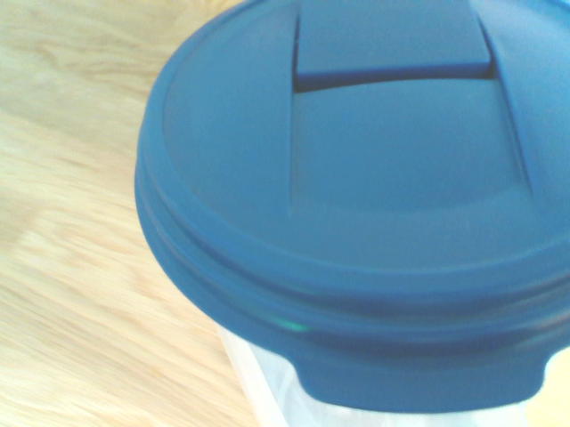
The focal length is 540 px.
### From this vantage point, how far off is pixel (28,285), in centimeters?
Around 35.5cm.

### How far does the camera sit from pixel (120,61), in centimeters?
Pixel (120,61) sits about 44.1cm away.

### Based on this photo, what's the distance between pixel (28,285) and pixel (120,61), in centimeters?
Straight line: 19.2cm.

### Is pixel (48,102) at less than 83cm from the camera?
yes

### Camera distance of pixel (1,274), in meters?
About 0.359m from the camera.

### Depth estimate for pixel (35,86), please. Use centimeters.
I'd estimate 43.0cm.

